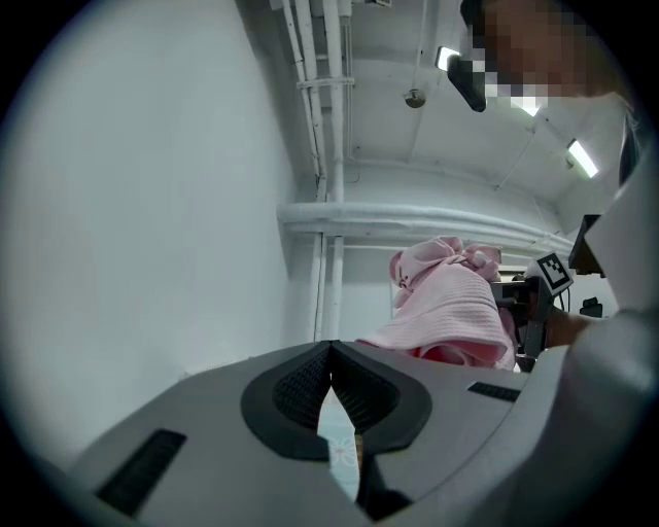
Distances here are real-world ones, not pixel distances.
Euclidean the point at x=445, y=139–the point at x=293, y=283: 277cm.
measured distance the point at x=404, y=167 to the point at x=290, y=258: 218cm.
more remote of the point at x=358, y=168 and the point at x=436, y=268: The point at x=358, y=168.
